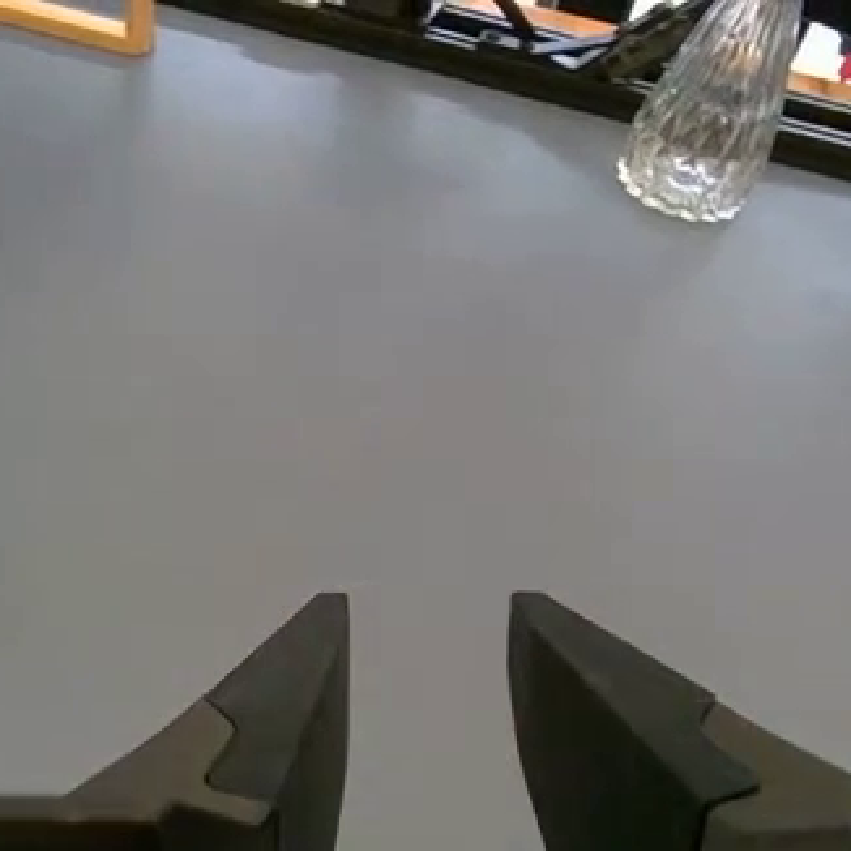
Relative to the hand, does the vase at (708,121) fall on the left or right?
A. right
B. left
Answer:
A
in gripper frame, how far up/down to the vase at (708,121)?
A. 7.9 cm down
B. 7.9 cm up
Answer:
B
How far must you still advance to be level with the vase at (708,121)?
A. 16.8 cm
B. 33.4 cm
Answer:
B
